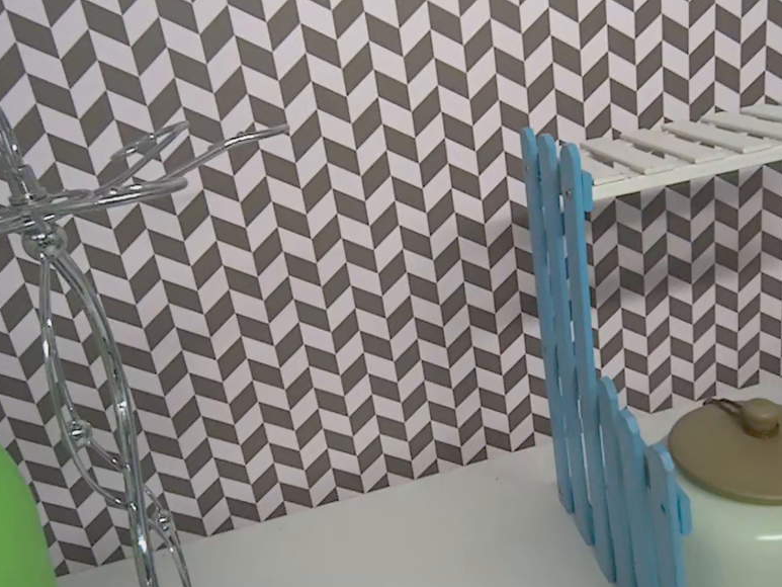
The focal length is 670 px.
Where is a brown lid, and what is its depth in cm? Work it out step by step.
Pixel: (754, 450)
Opposite edges: (747, 501), (772, 402)
Span in the image = sqrt((772 - 747)^2 + (501 - 402)^2) = 102 px
Physical span: about 5.9 cm
Depth = focal length * physical span / span in the image = 670 * 5.9 / 102 = 38.8 cm
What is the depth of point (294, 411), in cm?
61.7
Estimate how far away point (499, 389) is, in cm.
65.0
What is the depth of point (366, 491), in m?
0.615
